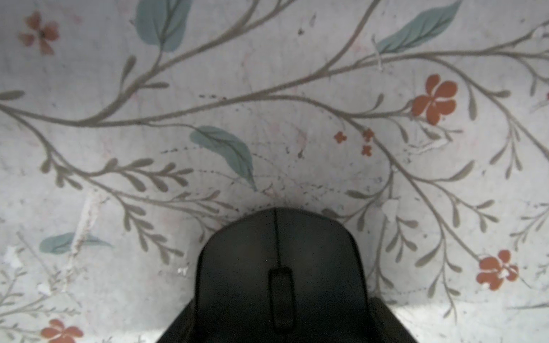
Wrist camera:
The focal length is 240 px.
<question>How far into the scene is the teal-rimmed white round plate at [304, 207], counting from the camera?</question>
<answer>This photo doesn't show any teal-rimmed white round plate.</answer>
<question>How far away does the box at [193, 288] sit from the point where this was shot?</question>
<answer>This photo doesn't show any box.</answer>
